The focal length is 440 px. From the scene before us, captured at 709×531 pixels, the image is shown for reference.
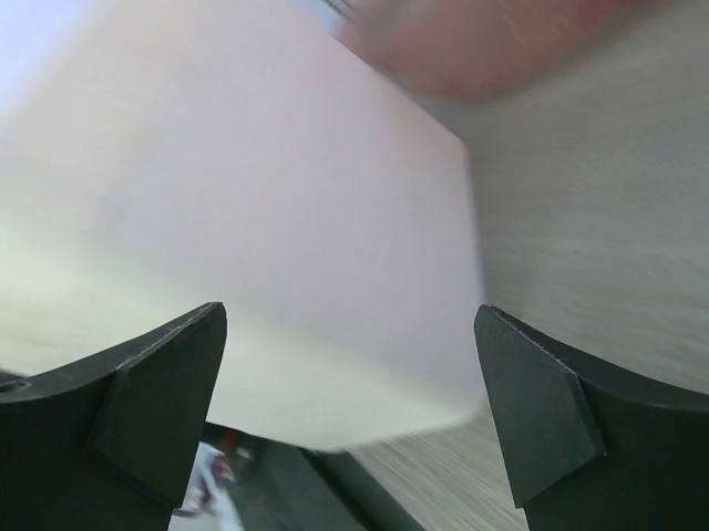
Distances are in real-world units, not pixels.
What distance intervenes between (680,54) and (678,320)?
0.561 feet

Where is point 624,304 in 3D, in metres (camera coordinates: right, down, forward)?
(0.142, 0.021, 0.228)

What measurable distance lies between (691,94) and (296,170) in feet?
0.755

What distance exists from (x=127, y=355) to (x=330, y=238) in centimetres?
15.4

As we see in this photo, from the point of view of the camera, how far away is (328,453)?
38.4 centimetres

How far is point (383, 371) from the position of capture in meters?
0.236

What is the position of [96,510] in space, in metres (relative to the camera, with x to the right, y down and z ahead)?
(-0.048, 0.046, 0.080)

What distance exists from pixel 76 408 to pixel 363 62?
1.100ft

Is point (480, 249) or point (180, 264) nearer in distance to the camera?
point (180, 264)

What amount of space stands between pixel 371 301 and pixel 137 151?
137 millimetres

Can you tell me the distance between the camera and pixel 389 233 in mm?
275

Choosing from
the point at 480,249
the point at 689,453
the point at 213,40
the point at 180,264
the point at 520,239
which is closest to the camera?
the point at 689,453

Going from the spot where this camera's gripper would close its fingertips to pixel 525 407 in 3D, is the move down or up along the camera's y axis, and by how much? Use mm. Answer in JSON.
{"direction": "down", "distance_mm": 18}

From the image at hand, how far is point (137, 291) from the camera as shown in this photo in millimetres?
176

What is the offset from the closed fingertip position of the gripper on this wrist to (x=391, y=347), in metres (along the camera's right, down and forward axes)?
(0.022, 0.028, 0.091)

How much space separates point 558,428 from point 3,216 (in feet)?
0.606

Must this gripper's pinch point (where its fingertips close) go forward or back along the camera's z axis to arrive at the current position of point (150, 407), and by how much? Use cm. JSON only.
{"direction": "back", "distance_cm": 5.2}

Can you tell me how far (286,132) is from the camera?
0.834 ft

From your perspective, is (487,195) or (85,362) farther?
(487,195)

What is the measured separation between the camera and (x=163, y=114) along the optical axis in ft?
0.677

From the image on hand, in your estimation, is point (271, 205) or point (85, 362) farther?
point (271, 205)

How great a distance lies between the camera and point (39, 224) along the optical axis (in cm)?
15.7

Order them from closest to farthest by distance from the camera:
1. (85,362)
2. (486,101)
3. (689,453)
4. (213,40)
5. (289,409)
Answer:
(689,453) → (85,362) → (213,40) → (289,409) → (486,101)

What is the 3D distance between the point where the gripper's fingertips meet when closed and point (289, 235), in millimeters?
88

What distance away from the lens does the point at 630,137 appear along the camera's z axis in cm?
26.6

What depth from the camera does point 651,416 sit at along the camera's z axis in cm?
6.2

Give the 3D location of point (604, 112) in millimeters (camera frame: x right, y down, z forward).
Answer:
(168, -103, 291)
